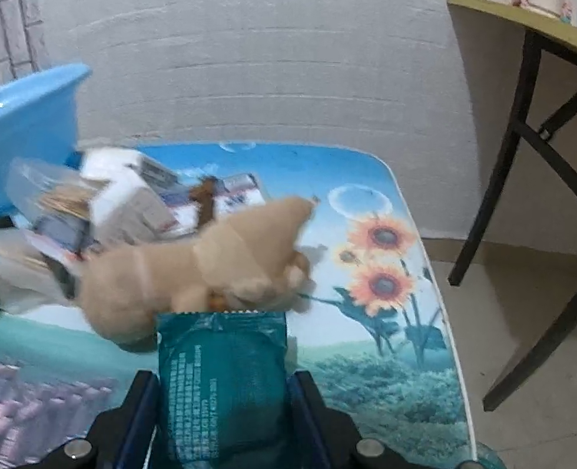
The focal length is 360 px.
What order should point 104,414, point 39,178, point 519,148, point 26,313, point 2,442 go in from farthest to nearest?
point 519,148 → point 39,178 → point 26,313 → point 2,442 → point 104,414

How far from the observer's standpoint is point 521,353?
0.764 metres

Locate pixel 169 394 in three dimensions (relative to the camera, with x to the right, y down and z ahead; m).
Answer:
(-0.038, 0.052, 0.104)

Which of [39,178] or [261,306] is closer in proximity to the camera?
[261,306]

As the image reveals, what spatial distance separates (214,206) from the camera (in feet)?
0.659

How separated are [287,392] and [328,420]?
0.028 m

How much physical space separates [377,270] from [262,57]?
0.626 meters

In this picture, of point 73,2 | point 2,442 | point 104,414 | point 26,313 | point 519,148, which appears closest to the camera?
point 104,414

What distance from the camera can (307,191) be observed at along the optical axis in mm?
275

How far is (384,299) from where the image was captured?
0.625ft

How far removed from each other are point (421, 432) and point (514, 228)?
3.344 feet

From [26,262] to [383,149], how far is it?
782 mm

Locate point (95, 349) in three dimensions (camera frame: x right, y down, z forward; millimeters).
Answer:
(-94, 55, 153)

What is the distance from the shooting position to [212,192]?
0.209 meters

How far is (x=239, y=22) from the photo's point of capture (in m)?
0.641

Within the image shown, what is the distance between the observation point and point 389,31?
642 mm

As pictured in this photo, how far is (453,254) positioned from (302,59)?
67.4cm

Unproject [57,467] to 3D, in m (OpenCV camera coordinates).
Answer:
(-0.048, 0.049, 0.053)

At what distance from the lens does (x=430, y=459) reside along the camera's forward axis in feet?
0.395

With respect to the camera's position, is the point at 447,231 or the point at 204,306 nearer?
the point at 204,306

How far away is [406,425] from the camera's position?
0.436 feet

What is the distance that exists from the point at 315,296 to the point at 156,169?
134 mm
